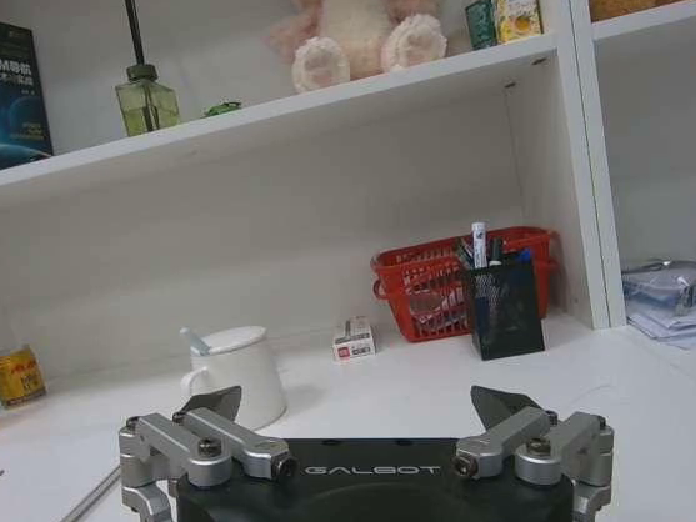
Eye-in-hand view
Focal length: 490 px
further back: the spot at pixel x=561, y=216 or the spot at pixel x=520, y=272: the spot at pixel x=561, y=216
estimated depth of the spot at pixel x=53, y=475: 46.4 centimetres
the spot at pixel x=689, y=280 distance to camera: 56.9 centimetres
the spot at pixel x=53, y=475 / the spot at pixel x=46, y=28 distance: 72.7 centimetres
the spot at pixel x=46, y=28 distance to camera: 81.6 centimetres
